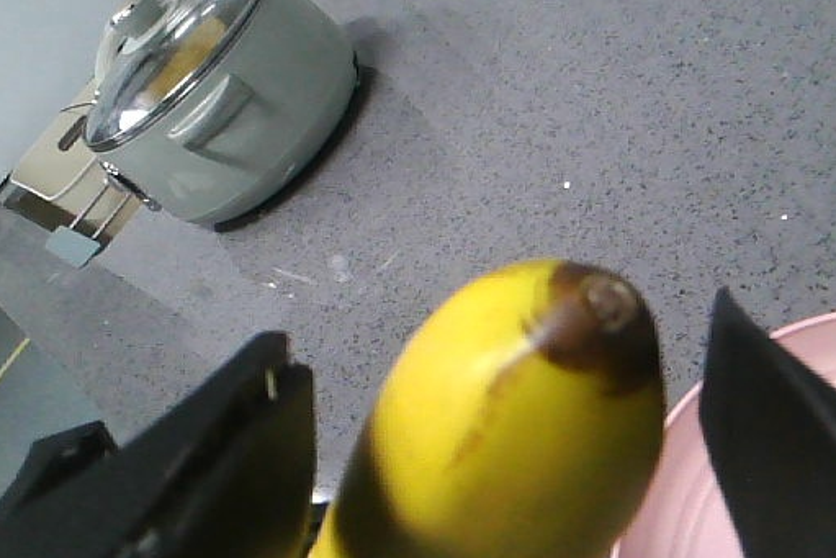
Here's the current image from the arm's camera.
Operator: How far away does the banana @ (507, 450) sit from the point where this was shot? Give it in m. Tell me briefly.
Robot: About 0.094 m.
